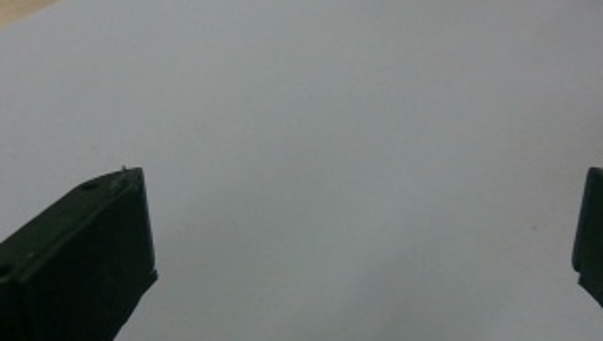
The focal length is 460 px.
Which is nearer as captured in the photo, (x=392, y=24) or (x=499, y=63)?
(x=499, y=63)

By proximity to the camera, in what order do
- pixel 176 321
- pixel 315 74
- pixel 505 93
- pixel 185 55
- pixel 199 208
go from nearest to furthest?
pixel 176 321 < pixel 199 208 < pixel 505 93 < pixel 315 74 < pixel 185 55

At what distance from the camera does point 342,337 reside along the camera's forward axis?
175 mm

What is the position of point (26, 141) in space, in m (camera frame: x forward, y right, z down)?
(0.260, -0.153, -0.017)

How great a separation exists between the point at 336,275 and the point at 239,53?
16.5 cm

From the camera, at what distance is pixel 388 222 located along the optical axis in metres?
0.20

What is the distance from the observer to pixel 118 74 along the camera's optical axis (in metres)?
0.29

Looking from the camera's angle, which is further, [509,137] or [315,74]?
[315,74]

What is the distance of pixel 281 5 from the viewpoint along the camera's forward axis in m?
0.32

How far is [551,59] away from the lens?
10.22 inches

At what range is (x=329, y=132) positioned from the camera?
241mm

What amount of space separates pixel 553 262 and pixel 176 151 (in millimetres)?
187

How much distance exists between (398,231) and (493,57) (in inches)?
5.36

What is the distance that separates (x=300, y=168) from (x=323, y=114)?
40 millimetres

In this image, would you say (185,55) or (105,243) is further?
(185,55)

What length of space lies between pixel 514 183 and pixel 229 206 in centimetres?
13.5

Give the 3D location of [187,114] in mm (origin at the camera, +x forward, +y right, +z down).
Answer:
(261, -64, -32)

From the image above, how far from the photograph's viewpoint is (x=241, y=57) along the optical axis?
29.0 centimetres

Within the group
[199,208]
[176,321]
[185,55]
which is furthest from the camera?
[185,55]

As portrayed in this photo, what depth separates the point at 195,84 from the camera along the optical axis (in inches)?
10.92

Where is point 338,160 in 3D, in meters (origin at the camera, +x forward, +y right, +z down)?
(0.229, 0.019, -0.005)

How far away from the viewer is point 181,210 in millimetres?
220

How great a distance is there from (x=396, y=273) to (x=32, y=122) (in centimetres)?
22.2
